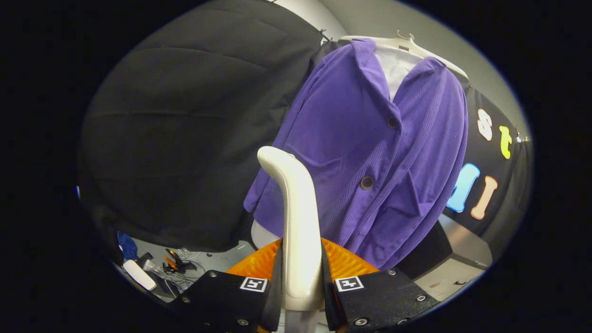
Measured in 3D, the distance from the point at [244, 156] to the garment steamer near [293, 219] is 81.0 centimetres.
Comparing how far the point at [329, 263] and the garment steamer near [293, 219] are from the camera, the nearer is the point at [329, 263].
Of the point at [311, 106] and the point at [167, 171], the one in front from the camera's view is the point at [311, 106].
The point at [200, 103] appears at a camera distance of 56.7 centimetres.
